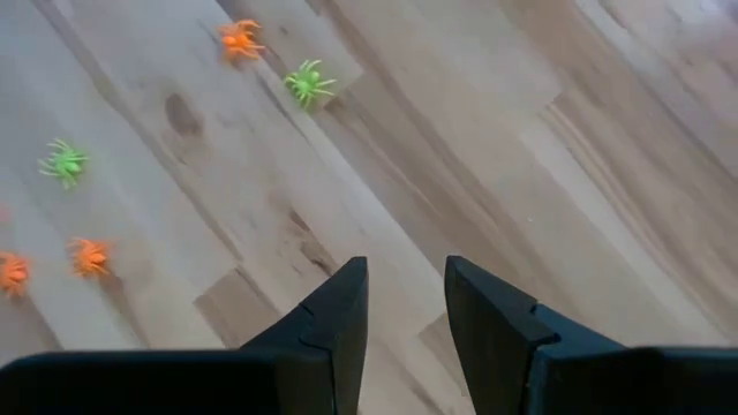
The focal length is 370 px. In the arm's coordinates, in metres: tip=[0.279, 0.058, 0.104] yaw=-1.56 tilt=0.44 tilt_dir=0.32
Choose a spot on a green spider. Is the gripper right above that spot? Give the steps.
Green spider: at (62, 165)
Where the gripper would land: (423, 250)
Error right in the image ≈ -0.239 m
Error up in the image ≈ 0.057 m
Image right, in the arm's axes = (cos(yaw), sin(yaw)) = (cos(-1.56), sin(-1.56)) = (0.011, -1.000)
Image up, in the arm's axes = (-sin(yaw), cos(yaw)) = (1.000, 0.011)
Move = error right × image right + error up × image up = -0.239 × (0.011, -1.000) + 0.057 × (1.000, 0.011) = (0.054, 0.240) m
Goal = tip + move = (0.279, 0.058) + (0.054, 0.240) = (0.333, 0.298) m
Distance to move = √(0.054² + 0.240²) = 0.246 m
Lined up (within 0.02 m)? 0.246 ≥ 0.02, so no
